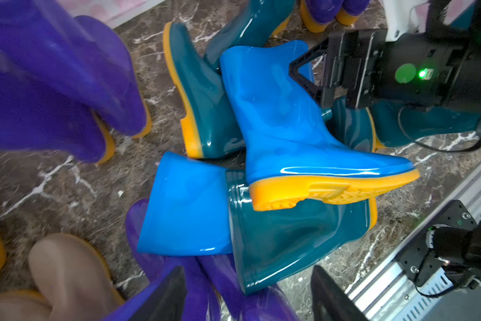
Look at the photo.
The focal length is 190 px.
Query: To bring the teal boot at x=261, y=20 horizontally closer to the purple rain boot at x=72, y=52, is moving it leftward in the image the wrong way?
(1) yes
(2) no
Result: 2
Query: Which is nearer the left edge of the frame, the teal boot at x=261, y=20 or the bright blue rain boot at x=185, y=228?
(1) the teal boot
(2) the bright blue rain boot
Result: 2
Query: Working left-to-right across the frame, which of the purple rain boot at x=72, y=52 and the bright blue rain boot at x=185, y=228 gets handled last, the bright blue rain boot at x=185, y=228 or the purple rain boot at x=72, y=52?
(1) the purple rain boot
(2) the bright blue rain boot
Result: 2
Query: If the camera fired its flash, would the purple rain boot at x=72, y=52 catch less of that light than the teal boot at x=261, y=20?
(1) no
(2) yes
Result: 1
